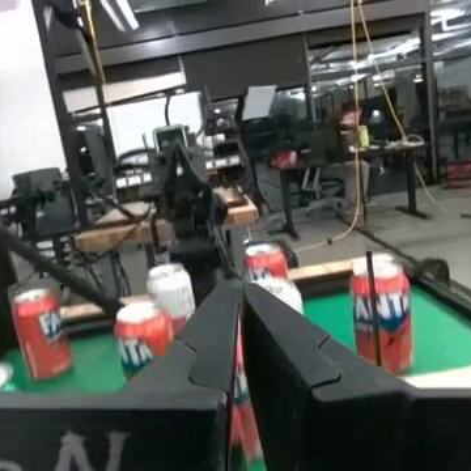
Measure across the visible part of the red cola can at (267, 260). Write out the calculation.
Physical span ~ 4.6 cm
Edges: (245, 263), (286, 259)
Apparent span = sqrt((286 - 245)**2 + (263 - 259)**2) = 41 px
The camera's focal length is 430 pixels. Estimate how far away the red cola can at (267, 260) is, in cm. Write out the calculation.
Distance = focal length * physical span / apparent span = 430 * 4.6 / 41 = 48.2 cm
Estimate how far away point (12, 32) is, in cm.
206.7
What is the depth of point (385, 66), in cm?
341.5
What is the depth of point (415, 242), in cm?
261.3
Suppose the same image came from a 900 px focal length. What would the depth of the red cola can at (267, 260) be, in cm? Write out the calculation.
Distance = focal length * physical span / apparent span = 900 * 4.6 / 41 = 101.0 cm
